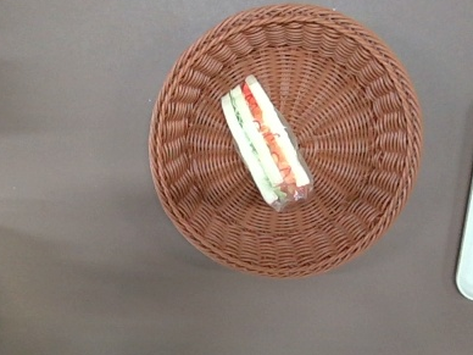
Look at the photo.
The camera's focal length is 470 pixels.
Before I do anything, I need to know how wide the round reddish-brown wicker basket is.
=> Approx. 291 millimeters
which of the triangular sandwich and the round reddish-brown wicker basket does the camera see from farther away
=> The round reddish-brown wicker basket
